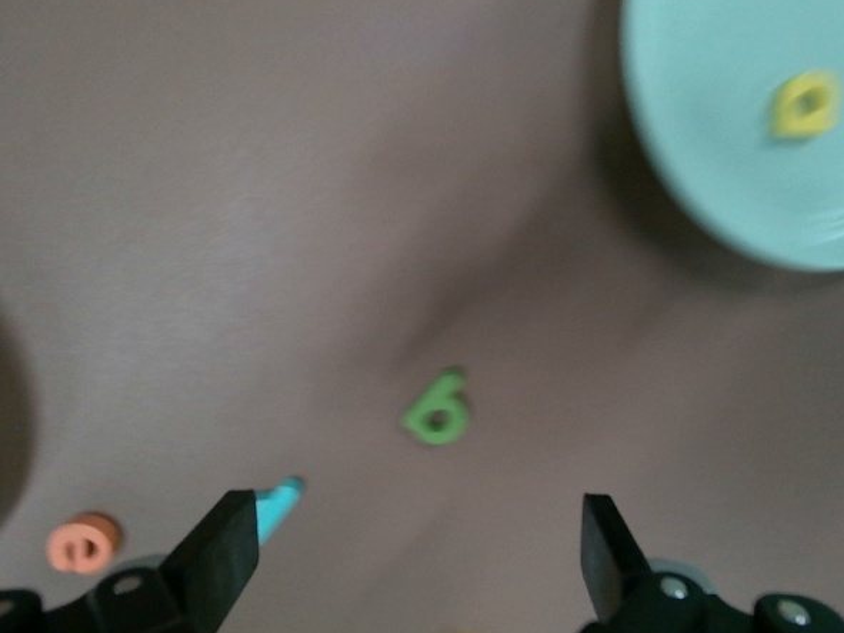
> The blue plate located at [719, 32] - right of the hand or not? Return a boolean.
true
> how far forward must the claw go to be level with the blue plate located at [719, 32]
Still 8.3 cm.
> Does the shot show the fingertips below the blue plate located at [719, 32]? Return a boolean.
True.
